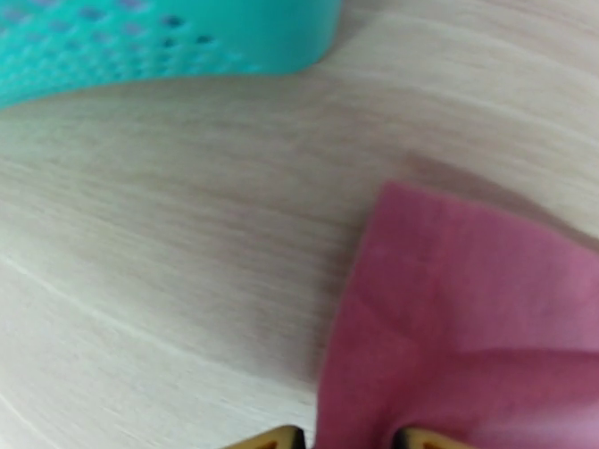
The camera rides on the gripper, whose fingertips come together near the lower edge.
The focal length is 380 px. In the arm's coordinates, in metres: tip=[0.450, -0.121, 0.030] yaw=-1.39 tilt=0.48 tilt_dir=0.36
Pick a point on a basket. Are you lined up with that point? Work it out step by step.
Basket: at (71, 29)
Where the gripper would land: (353, 441)
Offset right in the image ≈ -0.056 m
Offset up in the image ≈ 0.096 m
Image right, in the arm's axes = (cos(yaw), sin(yaw)) = (cos(-1.39), sin(-1.39)) = (0.180, -0.984)
Image up, in the arm's axes = (-sin(yaw), cos(yaw)) = (0.984, 0.180)
Move = offset right × image right + offset up × image up = -0.056 × (0.180, -0.984) + 0.096 × (0.984, 0.180) = (0.084, 0.072) m
Goal = tip + move = (0.450, -0.121) + (0.084, 0.072) = (0.534, -0.049) m
Distance to move = √(0.084² + 0.072²) = 0.111 m
Lined up (within 0.02 m)? 0.111 ≥ 0.02, so no
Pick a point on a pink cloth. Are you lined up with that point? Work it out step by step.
Pink cloth: at (488, 332)
Where the gripper would land: (353, 441)
Offset right in the image ≈ 0.038 m
Offset up in the image ≈ 0.027 m
Image right, in the arm's axes = (cos(yaw), sin(yaw)) = (cos(-1.39), sin(-1.39)) = (0.180, -0.984)
Image up, in the arm's axes = (-sin(yaw), cos(yaw)) = (0.984, 0.180)
Move = offset right × image right + offset up × image up = 0.038 × (0.180, -0.984) + 0.027 × (0.984, 0.180) = (0.033, -0.033) m
Goal = tip + move = (0.450, -0.121) + (0.033, -0.033) = (0.483, -0.154) m
Distance to move = √(0.033² + (-0.033)²) = 0.047 m
Lined up (within 0.02 m)? 0.047 ≥ 0.02, so no
